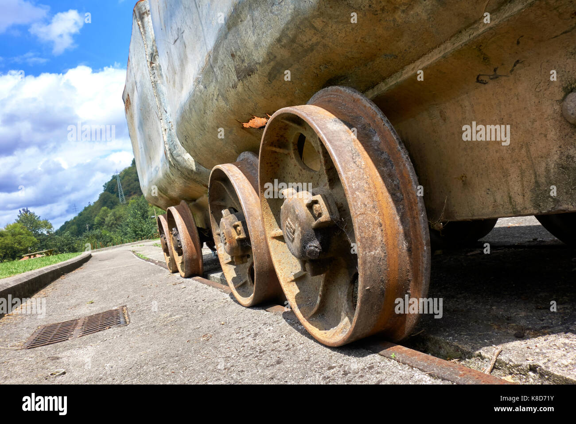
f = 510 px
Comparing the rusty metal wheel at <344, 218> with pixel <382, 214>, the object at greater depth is the rusty metal wheel at <344, 218>.
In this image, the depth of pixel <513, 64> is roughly 0.641 m.
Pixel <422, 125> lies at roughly 0.755 m from the camera.
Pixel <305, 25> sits 0.748 m from the camera.
